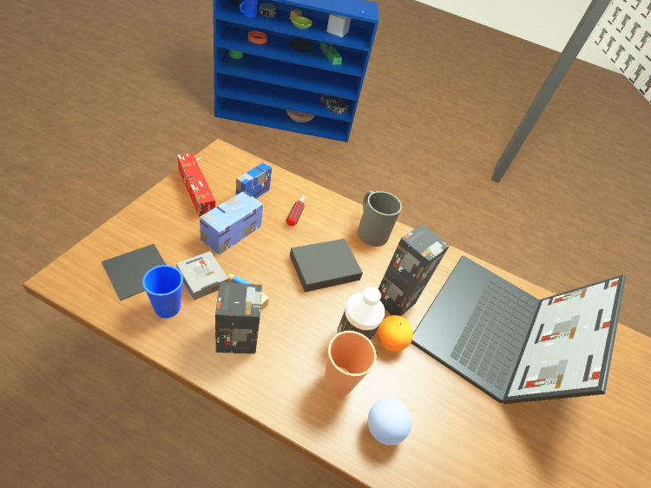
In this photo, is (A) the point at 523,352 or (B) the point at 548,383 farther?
(A) the point at 523,352

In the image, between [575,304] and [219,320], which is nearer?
[219,320]

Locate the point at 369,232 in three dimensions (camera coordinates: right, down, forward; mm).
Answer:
(103, -28, 990)

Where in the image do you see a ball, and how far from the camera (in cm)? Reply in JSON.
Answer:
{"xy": [389, 421], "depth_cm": 67.1}

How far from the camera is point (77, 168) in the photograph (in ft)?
6.38

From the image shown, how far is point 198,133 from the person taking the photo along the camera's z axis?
7.477ft

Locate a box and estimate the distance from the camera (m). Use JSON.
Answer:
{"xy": [325, 265], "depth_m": 0.913}

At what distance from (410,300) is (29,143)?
2021 mm

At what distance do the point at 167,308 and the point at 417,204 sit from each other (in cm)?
166.4

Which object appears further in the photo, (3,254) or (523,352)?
(3,254)

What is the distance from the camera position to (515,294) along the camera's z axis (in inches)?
38.41

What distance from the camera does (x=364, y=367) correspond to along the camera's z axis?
72.8 centimetres

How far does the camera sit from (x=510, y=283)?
99.9cm

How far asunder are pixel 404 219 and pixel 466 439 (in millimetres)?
1456

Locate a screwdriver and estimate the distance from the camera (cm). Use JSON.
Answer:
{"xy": [295, 212], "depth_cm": 100.9}

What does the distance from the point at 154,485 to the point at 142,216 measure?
0.77 meters

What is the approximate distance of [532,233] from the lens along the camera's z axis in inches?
87.45

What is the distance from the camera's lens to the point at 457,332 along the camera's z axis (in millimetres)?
878

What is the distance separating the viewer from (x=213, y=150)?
1.15 metres

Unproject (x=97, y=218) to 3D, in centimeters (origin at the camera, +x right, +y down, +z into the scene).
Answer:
(-95.0, -10.7, 177.1)

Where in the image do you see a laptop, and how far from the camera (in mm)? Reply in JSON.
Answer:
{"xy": [522, 335], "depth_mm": 901}
